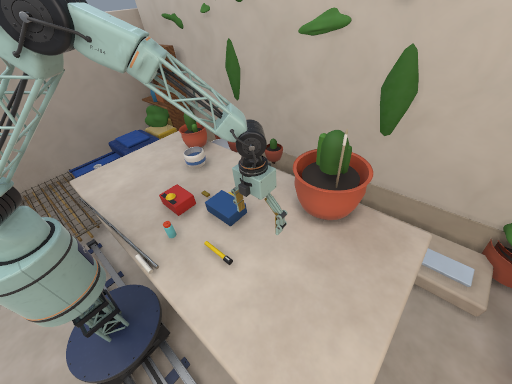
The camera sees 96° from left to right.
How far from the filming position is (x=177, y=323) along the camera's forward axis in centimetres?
152.1

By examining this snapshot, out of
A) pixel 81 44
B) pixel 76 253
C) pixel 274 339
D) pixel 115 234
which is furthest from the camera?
pixel 115 234

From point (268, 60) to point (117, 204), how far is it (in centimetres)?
163.4

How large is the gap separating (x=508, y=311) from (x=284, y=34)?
2382 mm

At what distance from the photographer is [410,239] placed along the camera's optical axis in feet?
3.214

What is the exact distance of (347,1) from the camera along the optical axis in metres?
1.384

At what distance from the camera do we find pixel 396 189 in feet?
5.958

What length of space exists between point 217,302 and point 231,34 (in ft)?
7.244

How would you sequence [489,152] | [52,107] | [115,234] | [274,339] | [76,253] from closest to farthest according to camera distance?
1. [274,339]
2. [76,253]
3. [115,234]
4. [489,152]
5. [52,107]

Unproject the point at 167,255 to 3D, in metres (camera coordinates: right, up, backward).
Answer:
(-0.394, -0.283, -1.021)

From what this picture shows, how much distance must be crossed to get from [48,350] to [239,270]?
5.012 ft

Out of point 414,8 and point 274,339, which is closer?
point 274,339

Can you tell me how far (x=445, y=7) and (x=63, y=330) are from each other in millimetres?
2935

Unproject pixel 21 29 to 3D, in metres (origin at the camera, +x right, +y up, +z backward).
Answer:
(-0.408, 0.283, -0.399)

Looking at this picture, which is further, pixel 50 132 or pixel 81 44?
pixel 50 132

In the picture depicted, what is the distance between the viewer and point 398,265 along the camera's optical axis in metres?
0.895

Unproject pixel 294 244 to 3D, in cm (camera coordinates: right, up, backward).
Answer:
(17.0, -23.1, -100.9)

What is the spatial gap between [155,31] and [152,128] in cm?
115.0

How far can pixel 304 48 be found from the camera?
5.594ft

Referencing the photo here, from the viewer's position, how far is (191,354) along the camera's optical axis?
4.529 feet

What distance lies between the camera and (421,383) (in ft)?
3.926

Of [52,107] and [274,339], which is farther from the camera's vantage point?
[52,107]

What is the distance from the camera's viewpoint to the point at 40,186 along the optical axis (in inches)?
108.41
